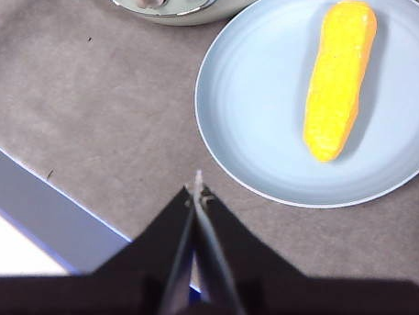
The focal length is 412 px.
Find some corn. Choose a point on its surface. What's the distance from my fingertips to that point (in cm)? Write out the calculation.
Where the fingertips would meet: at (196, 195), depth ≈ 13.4 cm
Corn: at (340, 79), depth ≈ 30.7 cm
Forward = object depth - fingertip depth = 30.7 - 13.4 = 17.3 cm
Right of the fingertips ≈ 10.7 cm
Down from the fingertips ≈ -5.3 cm
Straight-line distance = sqrt(forward^2 + right^2 + down^2) = sqrt(17.3^2 + 10.7^2 + (-5.3)^2) = 21.0 cm
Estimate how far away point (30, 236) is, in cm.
40.0
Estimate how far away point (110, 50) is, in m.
0.451
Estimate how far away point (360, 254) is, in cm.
28.7
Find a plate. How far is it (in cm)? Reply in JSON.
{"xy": [243, 98], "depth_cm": 36.6}
